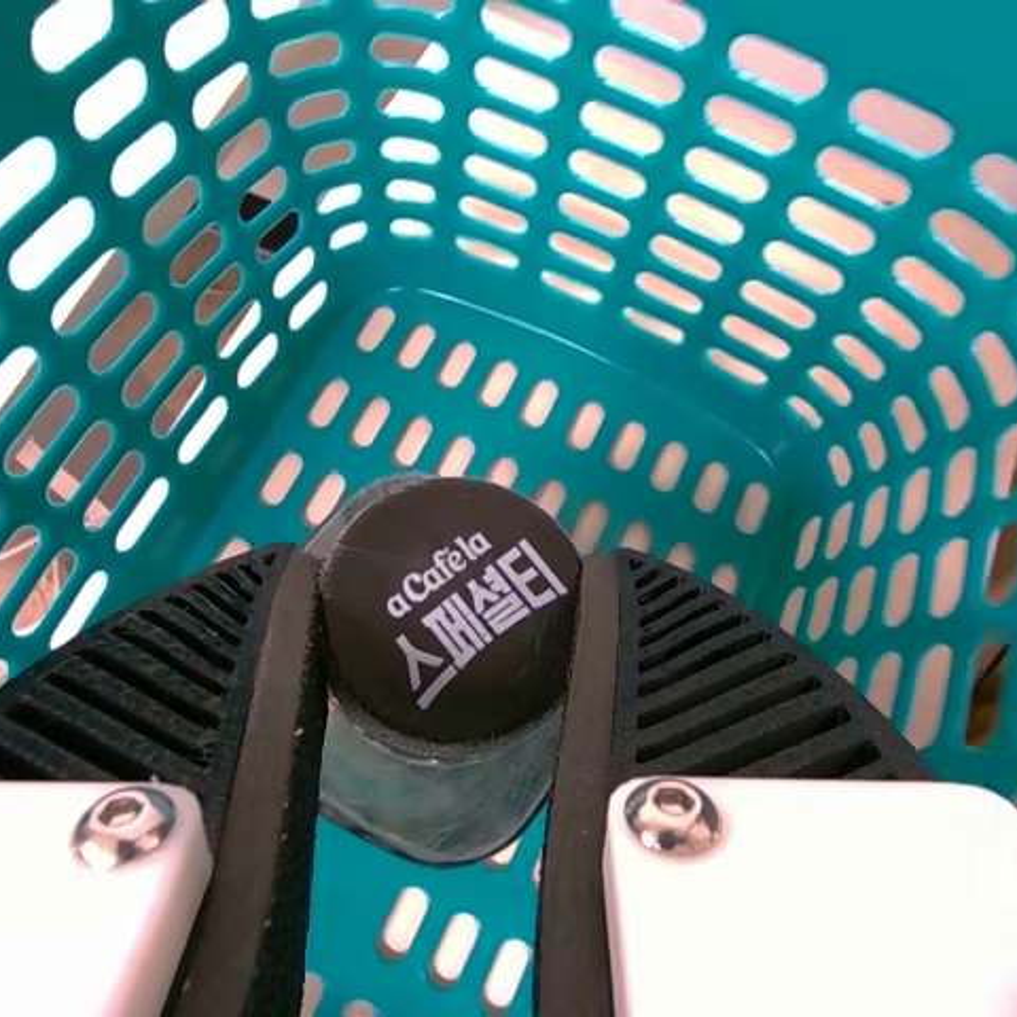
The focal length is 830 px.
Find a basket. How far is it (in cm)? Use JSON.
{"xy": [797, 295], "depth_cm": 26.1}
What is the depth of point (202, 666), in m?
0.10
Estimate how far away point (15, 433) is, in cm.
19.8
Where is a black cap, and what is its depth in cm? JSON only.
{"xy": [450, 581], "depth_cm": 11.6}
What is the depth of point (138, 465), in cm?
24.8
